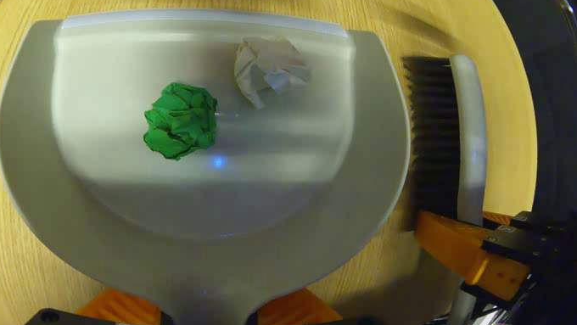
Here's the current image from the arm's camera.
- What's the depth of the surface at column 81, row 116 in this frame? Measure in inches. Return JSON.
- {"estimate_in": 5}
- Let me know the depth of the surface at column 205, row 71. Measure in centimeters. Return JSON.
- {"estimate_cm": 14}
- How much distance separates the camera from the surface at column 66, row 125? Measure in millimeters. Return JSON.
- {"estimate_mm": 117}
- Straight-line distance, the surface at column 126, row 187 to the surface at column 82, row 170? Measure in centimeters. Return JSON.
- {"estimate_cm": 3}
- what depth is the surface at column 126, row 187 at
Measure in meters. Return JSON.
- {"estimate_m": 0.13}
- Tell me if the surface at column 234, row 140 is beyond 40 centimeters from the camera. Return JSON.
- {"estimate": false}
